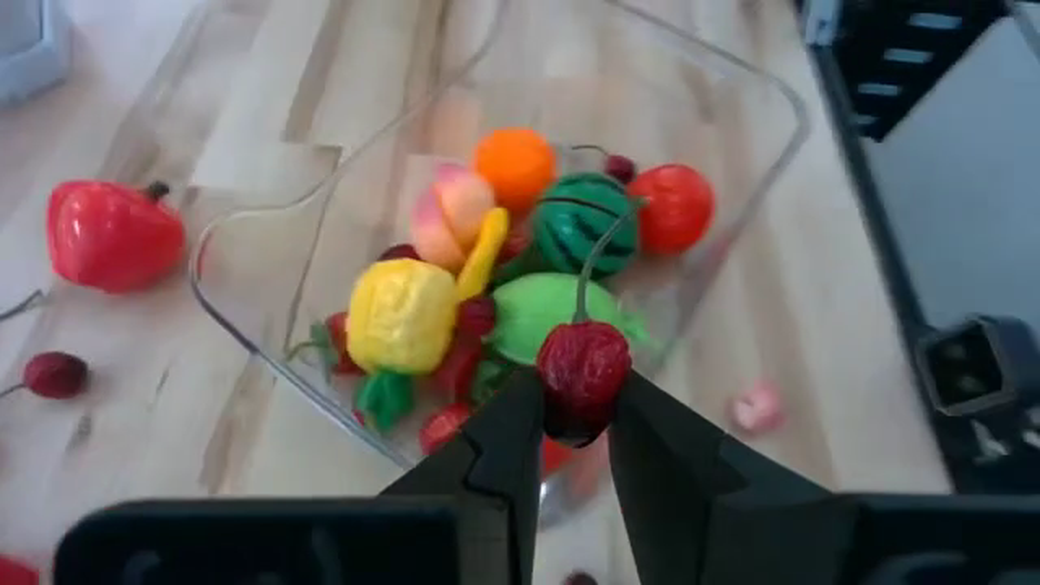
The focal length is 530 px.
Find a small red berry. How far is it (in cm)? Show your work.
Pixel: (582, 366)
Edge pixels: (556, 439), (598, 321)
Size in pixels = sqrt((598 - 556)**2 + (439 - 321)**2) = 125 px
Real size ~ 2.4 cm
Depth = focal length * real size / size in pixels = 530 * 2.4 / 125 = 10.2 cm
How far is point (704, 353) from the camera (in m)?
0.31
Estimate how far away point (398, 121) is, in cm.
37.1
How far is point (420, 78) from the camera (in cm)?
39.3
